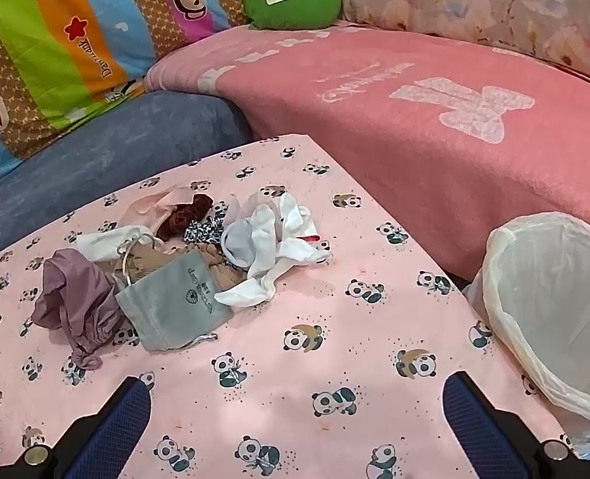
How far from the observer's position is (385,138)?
1.712 ft

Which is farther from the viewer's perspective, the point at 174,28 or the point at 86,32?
the point at 174,28

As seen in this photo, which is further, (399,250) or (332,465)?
(399,250)

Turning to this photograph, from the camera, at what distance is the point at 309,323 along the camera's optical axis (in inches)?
12.33

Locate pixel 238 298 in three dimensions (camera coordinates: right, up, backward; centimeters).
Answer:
(-4.8, -4.9, -30.0)

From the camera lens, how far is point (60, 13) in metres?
0.637

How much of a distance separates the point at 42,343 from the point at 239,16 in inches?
47.48

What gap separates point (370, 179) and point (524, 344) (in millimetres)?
397

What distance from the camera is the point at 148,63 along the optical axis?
954mm

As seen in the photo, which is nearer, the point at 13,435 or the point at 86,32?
the point at 13,435

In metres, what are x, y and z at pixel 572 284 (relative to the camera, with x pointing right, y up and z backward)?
(0.369, -0.049, -0.371)

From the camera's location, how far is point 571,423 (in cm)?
20.5

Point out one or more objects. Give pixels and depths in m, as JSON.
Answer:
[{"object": "panda-print table", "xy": [289, 475], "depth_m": 0.217}, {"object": "grey drawstring pouch", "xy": [172, 303], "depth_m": 0.304}, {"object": "mauve cloth", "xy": [74, 300], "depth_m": 0.272}, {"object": "white bag", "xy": [575, 312], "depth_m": 0.377}, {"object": "dark red-brown scrap", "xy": [185, 216], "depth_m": 0.409}]

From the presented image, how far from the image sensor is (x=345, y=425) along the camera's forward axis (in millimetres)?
242

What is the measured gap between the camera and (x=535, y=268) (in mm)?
389

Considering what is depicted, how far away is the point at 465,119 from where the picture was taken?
1.584 ft

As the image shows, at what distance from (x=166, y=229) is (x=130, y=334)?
0.136 m

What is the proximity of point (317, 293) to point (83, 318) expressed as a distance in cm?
22.2
